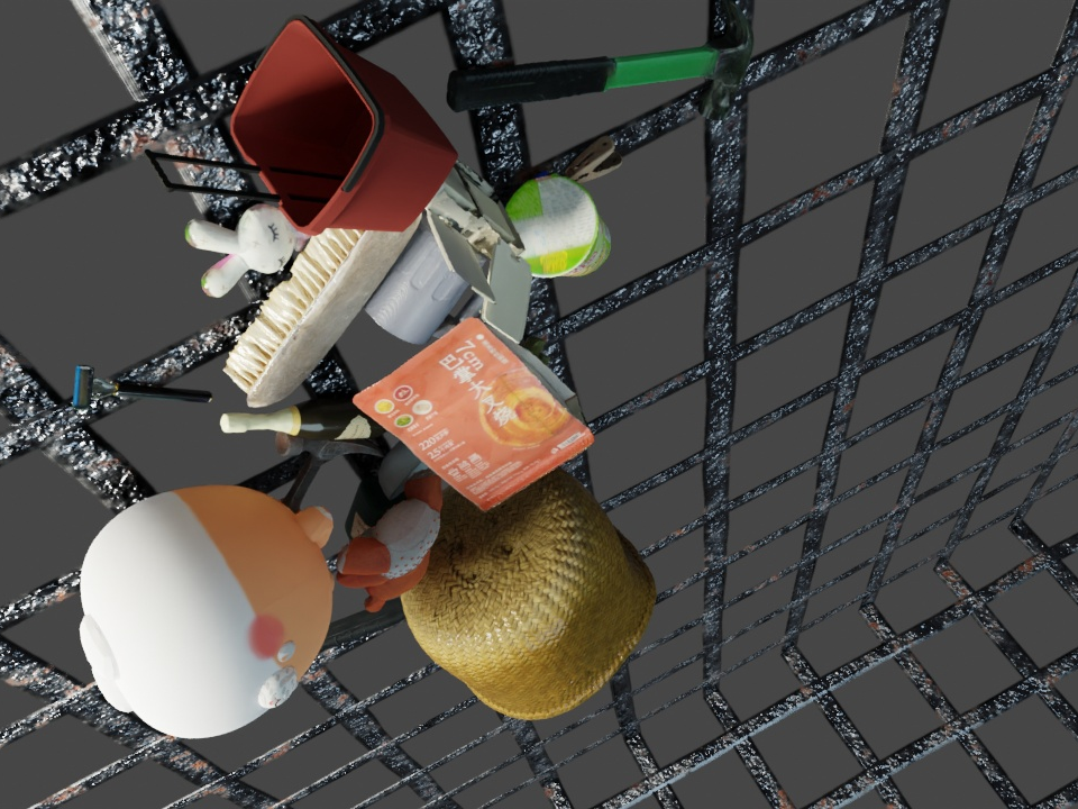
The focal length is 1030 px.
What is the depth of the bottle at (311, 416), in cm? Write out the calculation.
Edge pixels: (219, 426), (380, 427)
Real size ≈ 17.4 cm
Size in pixels = √((380 - 219)² + (427 - 426)²) = 161 px
Distance = focal length · real size / size in pixels = 1030 · 17.4 / 161 = 111.3 cm
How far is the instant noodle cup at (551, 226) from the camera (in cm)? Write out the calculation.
Edge pixels: (542, 176), (577, 277)
Real size ≈ 10.6 cm
Size in pixels = √((577 - 542)² + (277 - 176)²) = 107 px
Distance = focal length · real size / size in pixels = 1030 · 10.6 / 107 = 102.0 cm
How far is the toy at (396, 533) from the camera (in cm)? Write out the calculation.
Edge pixels: (441, 480), (340, 585)
Real size ≈ 17.1 cm
Size in pixels = √((441 - 340)² + (585 - 480)²) = 146 px
Distance = focal length · real size / size in pixels = 1030 · 17.1 / 146 = 120.6 cm
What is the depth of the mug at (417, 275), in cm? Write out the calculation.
Edge pixels: (427, 222), (366, 314)
Real size ≈ 10.9 cm
Size in pixels = √((427 - 366)² + (314 - 222)²) = 110 px
Distance = focal length · real size / size in pixels = 1030 · 10.9 / 110 = 102.1 cm
